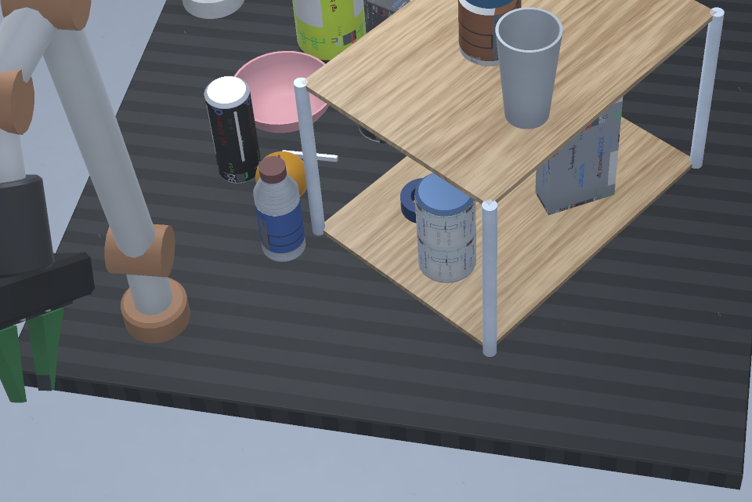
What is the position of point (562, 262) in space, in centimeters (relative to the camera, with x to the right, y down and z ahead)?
(21.1, 1.3, 181.8)

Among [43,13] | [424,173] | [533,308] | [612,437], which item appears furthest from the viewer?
[424,173]

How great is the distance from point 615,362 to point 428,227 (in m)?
0.249

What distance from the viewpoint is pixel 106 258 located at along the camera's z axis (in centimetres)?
169.2

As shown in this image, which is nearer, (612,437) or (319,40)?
(612,437)

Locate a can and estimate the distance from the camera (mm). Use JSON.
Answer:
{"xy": [233, 129], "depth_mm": 1859}

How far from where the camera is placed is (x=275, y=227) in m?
1.804

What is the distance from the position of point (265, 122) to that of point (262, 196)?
7.23 inches

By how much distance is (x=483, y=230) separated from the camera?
1592mm

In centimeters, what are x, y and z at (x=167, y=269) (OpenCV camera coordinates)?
(-22.3, 2.0, 171.1)

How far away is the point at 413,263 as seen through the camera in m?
1.829

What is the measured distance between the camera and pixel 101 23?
3.570 metres

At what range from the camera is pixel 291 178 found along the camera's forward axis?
178.8 centimetres

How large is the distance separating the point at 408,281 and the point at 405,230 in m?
0.077

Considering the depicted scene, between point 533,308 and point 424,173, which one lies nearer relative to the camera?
point 533,308

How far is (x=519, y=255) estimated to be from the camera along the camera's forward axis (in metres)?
1.828

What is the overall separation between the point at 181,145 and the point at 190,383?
0.366 meters

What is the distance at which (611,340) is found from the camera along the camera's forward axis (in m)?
1.751
